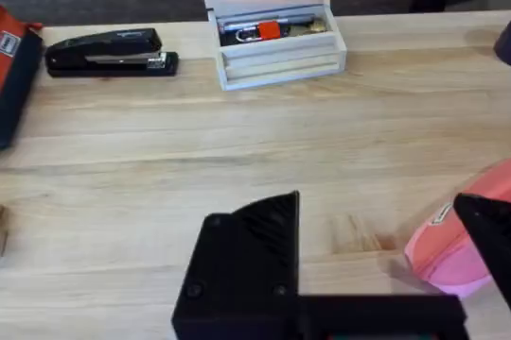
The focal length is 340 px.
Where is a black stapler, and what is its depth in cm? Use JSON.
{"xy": [110, 51], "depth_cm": 48.1}
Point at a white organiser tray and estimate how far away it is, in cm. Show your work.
Position in the image: (276, 42)
Edge pixels: (220, 45), (336, 26)
Size in the image = sqrt((336 - 220)^2 + (45 - 26)^2) = 118 px
Real size: about 17.4 cm
Distance from the camera = focal length * real size / size in the image = 340 * 17.4 / 118 = 50.1 cm
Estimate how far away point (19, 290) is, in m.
0.36
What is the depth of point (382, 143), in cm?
45.8
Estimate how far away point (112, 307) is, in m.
0.35
